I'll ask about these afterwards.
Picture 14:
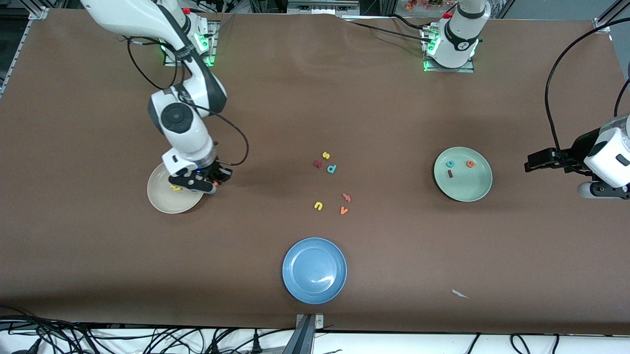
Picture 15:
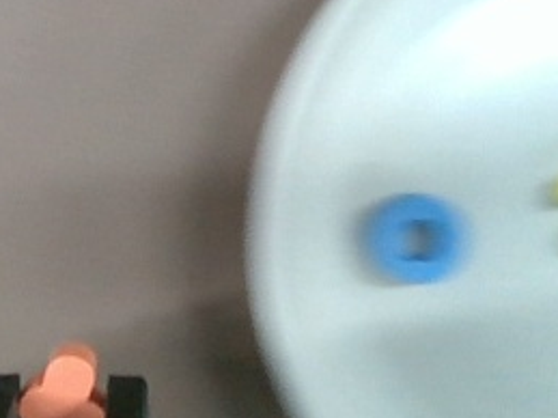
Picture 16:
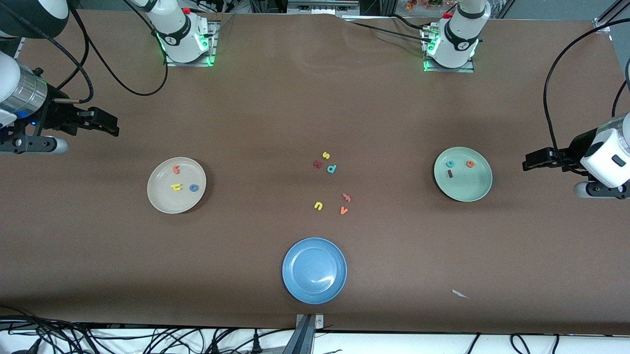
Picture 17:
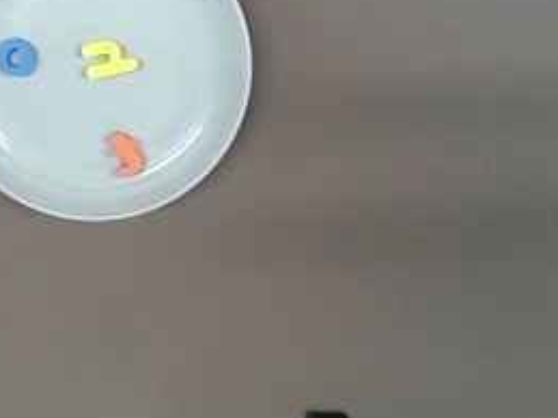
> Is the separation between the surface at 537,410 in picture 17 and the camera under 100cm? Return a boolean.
True
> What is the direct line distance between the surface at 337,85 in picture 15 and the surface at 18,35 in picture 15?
8.7cm
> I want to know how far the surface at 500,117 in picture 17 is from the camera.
58.9cm
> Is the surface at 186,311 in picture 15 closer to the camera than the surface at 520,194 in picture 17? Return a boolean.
True
